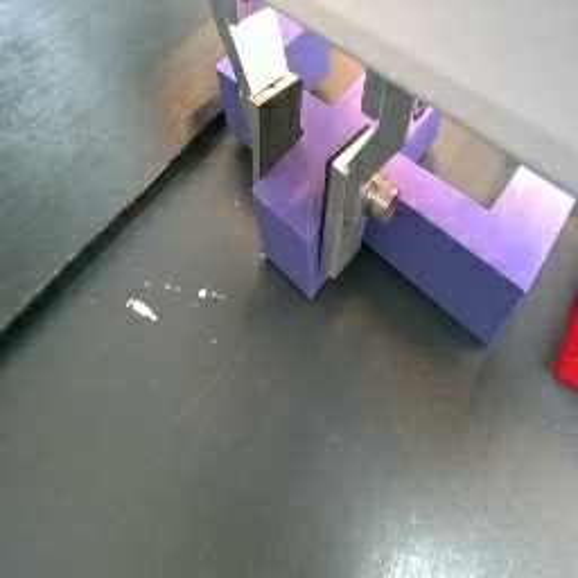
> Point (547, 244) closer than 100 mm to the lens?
No
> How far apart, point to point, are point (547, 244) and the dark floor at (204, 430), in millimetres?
135
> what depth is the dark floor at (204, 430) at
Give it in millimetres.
131
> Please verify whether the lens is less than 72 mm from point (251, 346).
No
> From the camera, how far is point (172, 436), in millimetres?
131
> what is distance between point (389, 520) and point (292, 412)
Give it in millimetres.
42
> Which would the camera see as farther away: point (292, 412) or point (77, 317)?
point (77, 317)
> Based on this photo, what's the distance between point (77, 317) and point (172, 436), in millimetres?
68
